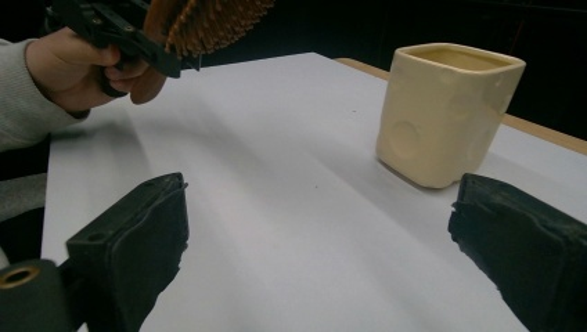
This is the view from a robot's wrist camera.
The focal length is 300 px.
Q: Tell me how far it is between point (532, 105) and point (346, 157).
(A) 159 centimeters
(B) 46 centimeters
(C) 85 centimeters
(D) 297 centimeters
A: A
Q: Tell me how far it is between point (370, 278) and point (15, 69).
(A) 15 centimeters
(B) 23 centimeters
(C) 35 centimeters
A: C
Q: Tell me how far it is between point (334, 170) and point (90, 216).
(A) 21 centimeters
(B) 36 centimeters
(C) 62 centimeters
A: A
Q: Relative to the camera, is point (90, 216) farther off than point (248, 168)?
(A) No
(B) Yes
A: A
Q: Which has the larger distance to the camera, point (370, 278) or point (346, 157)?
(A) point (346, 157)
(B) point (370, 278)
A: A
